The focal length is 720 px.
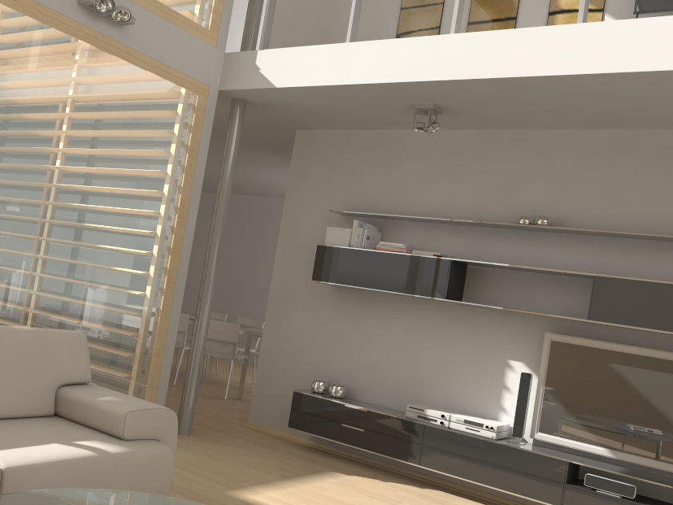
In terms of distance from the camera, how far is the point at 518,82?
14.4 feet

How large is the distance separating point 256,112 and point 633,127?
118 inches

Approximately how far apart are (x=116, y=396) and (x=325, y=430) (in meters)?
2.34

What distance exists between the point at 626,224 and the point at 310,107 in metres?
2.50

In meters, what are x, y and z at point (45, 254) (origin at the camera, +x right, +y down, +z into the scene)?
(-1.83, 0.02, 4.51)

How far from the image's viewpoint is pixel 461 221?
5.35m

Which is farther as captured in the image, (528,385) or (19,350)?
(528,385)

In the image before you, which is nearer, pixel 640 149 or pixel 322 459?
pixel 640 149

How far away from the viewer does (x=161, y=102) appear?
5.17 meters

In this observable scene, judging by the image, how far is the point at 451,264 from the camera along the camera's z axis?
523 cm

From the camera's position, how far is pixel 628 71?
3945mm

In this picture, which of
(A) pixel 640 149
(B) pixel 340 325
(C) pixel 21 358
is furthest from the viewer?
(B) pixel 340 325

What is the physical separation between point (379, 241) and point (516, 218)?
1.14 metres

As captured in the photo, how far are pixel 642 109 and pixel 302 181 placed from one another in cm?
294

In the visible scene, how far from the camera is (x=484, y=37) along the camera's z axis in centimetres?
445

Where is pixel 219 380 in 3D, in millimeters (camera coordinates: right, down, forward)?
(-1468, 1616, 9029)

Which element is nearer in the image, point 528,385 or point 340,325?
point 528,385

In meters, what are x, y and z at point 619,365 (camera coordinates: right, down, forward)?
(1.84, 0.74, 4.70)

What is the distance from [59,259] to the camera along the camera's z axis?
460 centimetres

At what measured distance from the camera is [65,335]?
3745 mm

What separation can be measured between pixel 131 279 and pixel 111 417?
1.86 metres

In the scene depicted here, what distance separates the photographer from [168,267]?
17.6ft

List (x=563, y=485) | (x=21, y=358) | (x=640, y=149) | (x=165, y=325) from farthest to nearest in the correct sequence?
(x=165, y=325), (x=640, y=149), (x=563, y=485), (x=21, y=358)
